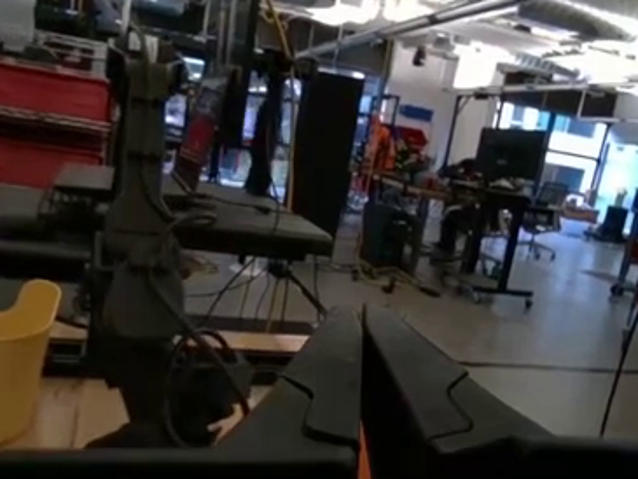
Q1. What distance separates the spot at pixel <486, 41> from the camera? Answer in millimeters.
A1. 5645 millimeters

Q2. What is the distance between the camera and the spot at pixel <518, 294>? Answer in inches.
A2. 183.3 inches

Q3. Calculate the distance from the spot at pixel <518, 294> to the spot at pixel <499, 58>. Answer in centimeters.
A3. 246.6 centimeters

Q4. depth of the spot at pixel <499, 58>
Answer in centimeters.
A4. 569.4 centimeters

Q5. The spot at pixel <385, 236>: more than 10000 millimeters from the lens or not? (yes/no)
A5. no

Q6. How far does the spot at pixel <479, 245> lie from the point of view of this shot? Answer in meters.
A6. 4.834 meters

